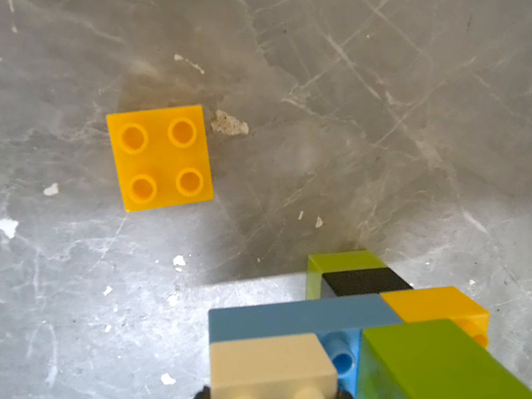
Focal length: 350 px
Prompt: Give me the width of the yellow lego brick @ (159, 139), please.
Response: Width-wise, the yellow lego brick @ (159, 139) comes in at 3.1 cm.

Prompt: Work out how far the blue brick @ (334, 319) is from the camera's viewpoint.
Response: The blue brick @ (334, 319) has a depth from the camera of 11.5 cm.

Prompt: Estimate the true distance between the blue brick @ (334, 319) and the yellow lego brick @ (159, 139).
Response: Between the blue brick @ (334, 319) and the yellow lego brick @ (159, 139), the distance is 8.2 cm.

